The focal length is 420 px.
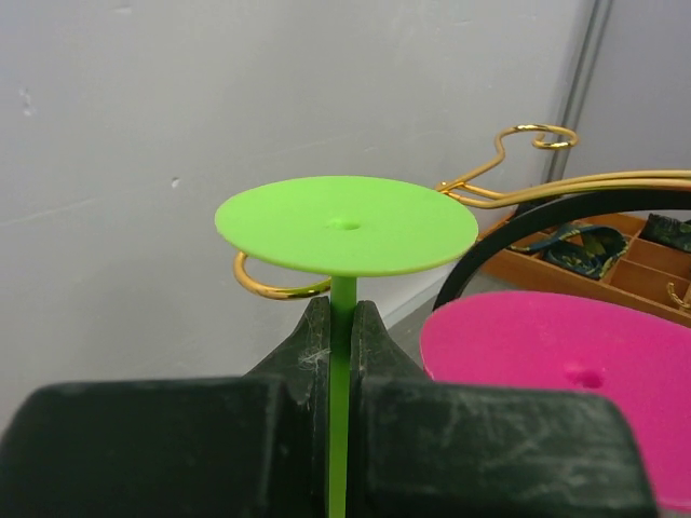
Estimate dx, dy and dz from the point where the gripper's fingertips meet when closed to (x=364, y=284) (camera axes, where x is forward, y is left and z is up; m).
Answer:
(0.344, -0.024, -0.010)

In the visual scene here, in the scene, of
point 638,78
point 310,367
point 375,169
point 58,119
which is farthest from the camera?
point 638,78

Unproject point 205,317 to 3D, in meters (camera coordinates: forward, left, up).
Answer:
(0.342, 0.113, -0.046)

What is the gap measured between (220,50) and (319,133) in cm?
10.8

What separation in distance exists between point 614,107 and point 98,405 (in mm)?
847

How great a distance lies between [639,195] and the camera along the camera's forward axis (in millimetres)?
154

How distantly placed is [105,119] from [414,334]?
381mm

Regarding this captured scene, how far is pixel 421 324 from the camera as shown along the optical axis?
0.518 meters

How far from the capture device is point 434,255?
10.4 centimetres

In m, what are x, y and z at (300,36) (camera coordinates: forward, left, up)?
(0.311, 0.033, 0.167)

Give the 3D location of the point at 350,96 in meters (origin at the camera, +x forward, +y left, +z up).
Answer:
(0.369, -0.004, 0.144)

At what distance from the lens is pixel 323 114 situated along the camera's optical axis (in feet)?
1.165

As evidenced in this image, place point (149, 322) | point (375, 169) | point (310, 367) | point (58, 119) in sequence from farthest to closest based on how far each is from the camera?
point (375, 169) → point (149, 322) → point (58, 119) → point (310, 367)

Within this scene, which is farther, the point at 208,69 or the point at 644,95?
the point at 644,95

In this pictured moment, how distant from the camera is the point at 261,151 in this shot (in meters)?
0.324

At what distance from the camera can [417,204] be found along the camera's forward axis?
135 mm

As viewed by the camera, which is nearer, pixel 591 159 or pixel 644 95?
pixel 644 95

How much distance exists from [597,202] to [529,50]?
19.99 inches

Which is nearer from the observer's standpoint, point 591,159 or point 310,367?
point 310,367

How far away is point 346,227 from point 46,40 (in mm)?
199

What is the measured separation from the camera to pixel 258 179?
0.332 meters

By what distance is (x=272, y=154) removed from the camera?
333 mm

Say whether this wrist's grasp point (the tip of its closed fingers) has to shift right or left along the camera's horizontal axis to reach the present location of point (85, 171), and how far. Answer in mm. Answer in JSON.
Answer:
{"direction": "left", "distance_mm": 148}

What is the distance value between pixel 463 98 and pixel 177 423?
53.4 cm

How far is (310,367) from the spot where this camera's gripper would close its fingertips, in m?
0.063

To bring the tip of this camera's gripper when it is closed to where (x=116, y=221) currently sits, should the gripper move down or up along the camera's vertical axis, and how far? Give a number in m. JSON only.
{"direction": "up", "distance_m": 0.041}

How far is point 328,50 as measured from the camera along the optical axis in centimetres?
33.5
